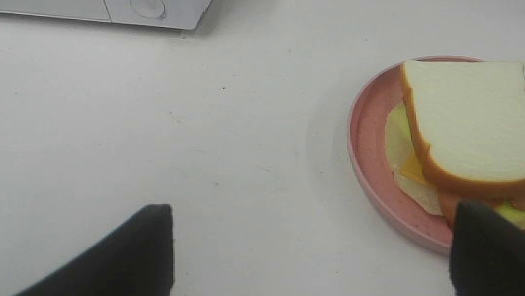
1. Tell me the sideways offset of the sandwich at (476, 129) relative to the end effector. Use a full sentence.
The sideways correction needed to align the end effector with the sandwich at (476, 129) is 0.136 m to the right.
